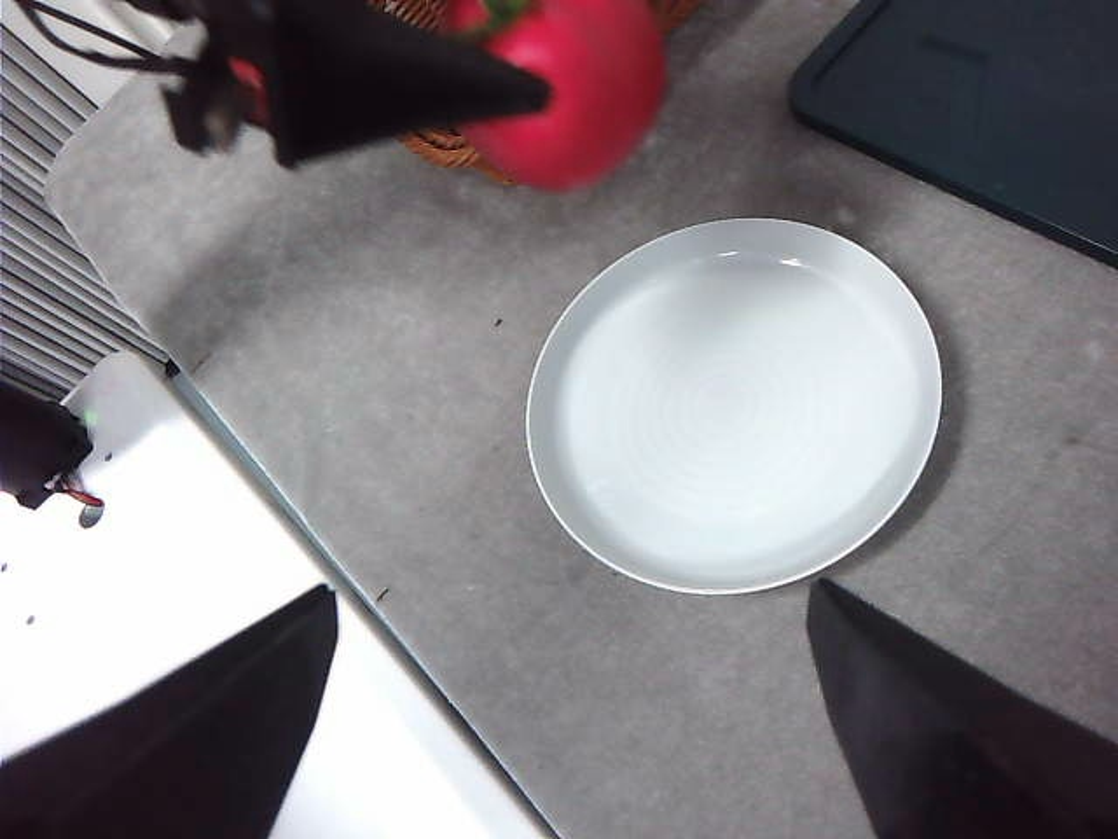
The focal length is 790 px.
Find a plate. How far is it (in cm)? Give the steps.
Position in the image: (734, 404)
Opposite edges: (526, 407), (942, 407)
Apparent size = 942 - 526 = 416 px
True size: about 18.5 cm
Depth = focal length * true size / apparent size = 790 * 18.5 / 416 = 35.1 cm
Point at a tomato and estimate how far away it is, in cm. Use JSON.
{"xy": [570, 88], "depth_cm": 25.8}
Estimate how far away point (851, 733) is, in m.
0.11
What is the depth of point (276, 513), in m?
0.44
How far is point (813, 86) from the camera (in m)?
0.42
